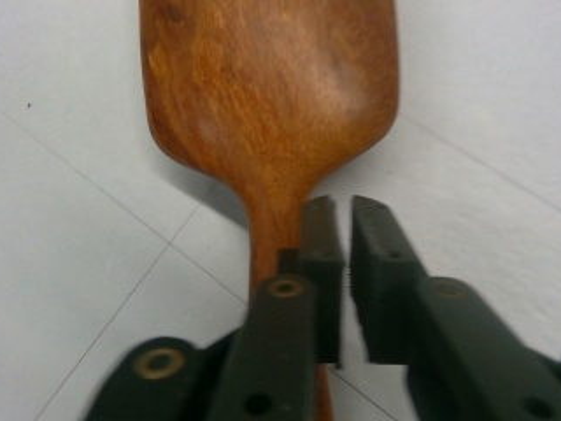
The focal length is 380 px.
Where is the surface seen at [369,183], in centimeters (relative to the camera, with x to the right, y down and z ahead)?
(3.4, -1.0, 14.2)

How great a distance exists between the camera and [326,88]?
0.309ft

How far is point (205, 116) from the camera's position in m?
0.098

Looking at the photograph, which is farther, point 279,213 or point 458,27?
point 458,27

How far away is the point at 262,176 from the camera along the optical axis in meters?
0.097

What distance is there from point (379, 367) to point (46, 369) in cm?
12.4

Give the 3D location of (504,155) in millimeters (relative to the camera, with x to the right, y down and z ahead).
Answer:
(83, -21, 136)

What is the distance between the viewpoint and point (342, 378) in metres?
0.131

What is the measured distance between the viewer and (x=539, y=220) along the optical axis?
0.130 metres

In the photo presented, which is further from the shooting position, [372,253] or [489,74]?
[489,74]

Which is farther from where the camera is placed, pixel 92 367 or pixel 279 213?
pixel 92 367

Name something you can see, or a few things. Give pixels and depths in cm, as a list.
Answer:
- spatula [269,97]: 9.5 cm

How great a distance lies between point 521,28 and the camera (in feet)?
0.472

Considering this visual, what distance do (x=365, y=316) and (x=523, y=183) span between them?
0.095 m

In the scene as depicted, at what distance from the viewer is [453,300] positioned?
0.065 m

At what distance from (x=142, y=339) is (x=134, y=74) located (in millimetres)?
109

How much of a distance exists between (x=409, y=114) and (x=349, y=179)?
35 millimetres

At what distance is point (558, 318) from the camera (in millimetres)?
124
